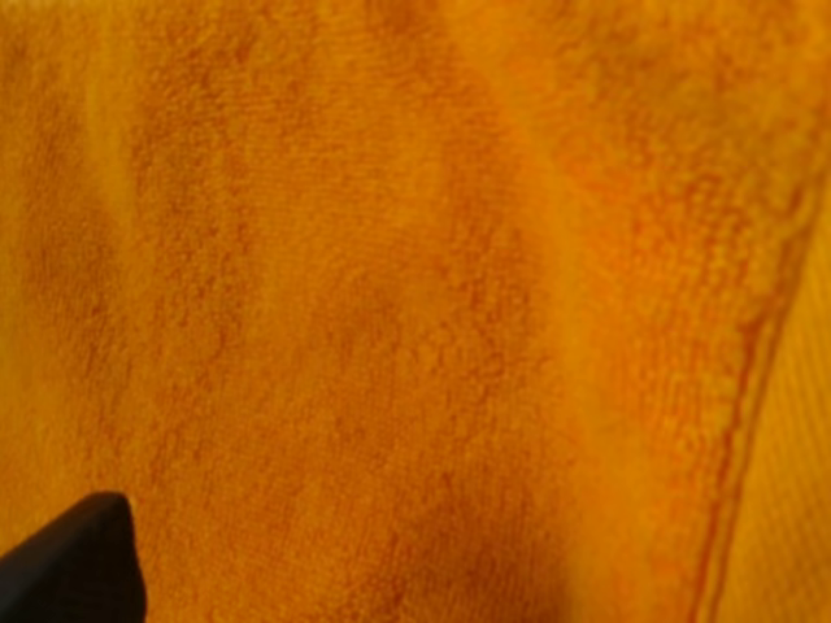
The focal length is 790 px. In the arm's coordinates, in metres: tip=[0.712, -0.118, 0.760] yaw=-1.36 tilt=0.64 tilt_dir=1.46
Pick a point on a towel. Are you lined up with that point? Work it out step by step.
Towel: pixel (269, 243)
Going straight down, the gripper lands at: (498, 465)
Offset right in the image ≈ -0.056 m
Offset up in the image ≈ 0.034 m
Image right, in the arm's axes = (cos(yaw), sin(yaw)) = (cos(-1.36), sin(-1.36)) = (0.209, -0.978)
Image up, in the arm's axes = (-sin(yaw), cos(yaw)) = (0.978, 0.209)
Move = offset right * image right + offset up * image up = -0.056 * (0.209, -0.978) + 0.034 * (0.978, 0.209) = (0.022, 0.062) m
Target = tip + move = (0.712, -0.118) + (0.022, 0.062) = (0.734, -0.056) m
Length of the move = sqrt(0.022^2 + 0.062^2) = 0.066 m
Lined up (within 0.02 m)? 0.066 >= 0.02, so no
